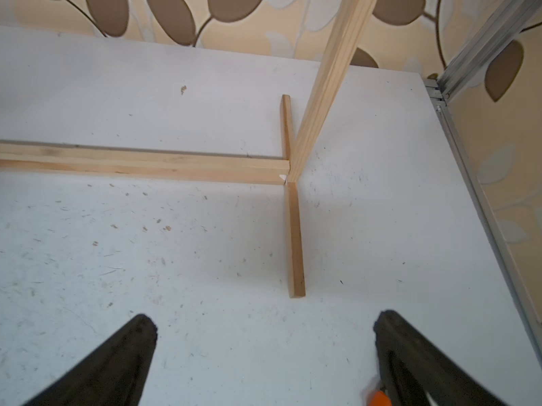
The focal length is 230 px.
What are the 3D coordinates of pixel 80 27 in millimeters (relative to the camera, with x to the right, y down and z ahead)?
(-326, -280, 368)

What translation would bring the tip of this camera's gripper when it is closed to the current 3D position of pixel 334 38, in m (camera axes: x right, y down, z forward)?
(0.039, -0.136, 0.032)

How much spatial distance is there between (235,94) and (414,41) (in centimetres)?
31.7

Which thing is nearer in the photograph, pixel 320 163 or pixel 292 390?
pixel 292 390

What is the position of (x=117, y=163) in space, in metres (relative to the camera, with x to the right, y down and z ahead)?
(-0.187, -0.045, 0.267)

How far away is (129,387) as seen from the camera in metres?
0.081

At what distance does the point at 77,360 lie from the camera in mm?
205

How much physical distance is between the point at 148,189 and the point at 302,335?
243 mm

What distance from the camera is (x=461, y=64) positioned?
0.421 metres

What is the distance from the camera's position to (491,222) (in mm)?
363

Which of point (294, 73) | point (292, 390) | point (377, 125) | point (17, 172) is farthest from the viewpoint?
point (294, 73)

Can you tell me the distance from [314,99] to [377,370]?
9.78 inches

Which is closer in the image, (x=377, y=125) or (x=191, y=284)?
(x=191, y=284)

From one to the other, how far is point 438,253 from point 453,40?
34.5 centimetres

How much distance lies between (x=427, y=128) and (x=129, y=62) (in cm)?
52.9

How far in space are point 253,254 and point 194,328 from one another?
93 mm

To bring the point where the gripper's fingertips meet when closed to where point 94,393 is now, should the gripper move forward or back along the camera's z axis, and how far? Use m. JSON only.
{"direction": "back", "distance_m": 0.031}

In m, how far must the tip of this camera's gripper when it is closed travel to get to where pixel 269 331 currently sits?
0.159

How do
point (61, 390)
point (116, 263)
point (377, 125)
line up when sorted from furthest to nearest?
point (377, 125) > point (116, 263) > point (61, 390)

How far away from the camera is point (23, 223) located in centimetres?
24.7

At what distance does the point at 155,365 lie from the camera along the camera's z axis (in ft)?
0.694

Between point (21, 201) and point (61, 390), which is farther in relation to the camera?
point (21, 201)

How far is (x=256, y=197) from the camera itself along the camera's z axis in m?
0.299

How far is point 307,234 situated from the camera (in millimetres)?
287

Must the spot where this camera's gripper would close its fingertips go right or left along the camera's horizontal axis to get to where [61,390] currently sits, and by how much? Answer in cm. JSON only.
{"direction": "left", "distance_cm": 5.2}

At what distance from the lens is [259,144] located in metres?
0.340

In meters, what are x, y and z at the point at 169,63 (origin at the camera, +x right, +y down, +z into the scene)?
(-0.182, -0.234, 0.394)
